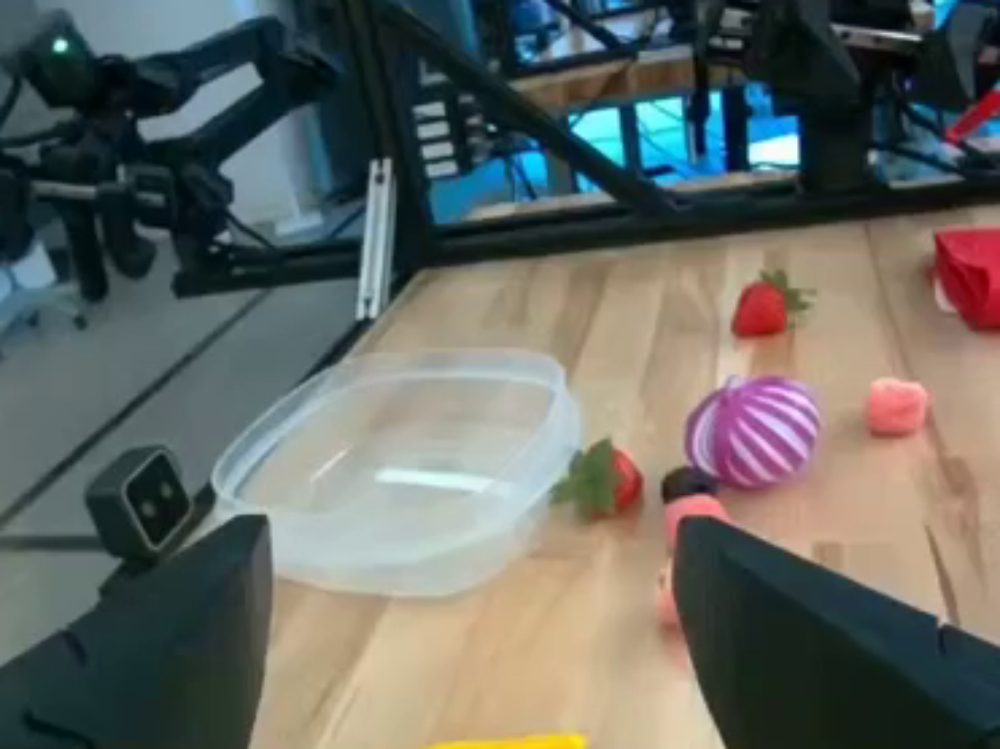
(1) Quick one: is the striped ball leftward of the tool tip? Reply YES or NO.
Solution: NO
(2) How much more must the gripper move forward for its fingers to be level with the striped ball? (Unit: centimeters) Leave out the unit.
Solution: 27
